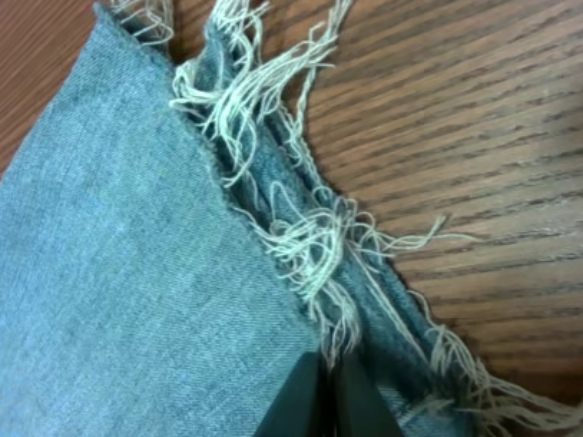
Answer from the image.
Prompt: What distance is the spot at pixel [191, 19] from the camera at (centimetres)? Round it. Answer in JSON.
Response: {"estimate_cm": 13}

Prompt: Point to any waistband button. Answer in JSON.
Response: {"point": null}

Prompt: Find the real distance, not the image one, between the spot at pixel [403, 391] and the spot at pixel [566, 334]. Answer in centimetres. Round it. Answer in JSON.
Response: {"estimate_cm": 4}

Prompt: If I'm looking through this camera, how far away is the jeans at [103, 297] (centimetres)? Round it. Answer in JSON.
Response: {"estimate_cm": 16}

Prompt: Locate a frayed ankle hem and estimate the distance from the camera (centimetres). Answer in JSON.
Response: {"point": [290, 225], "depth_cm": 11}

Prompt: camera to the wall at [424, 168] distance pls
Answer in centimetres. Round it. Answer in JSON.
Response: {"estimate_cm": null}

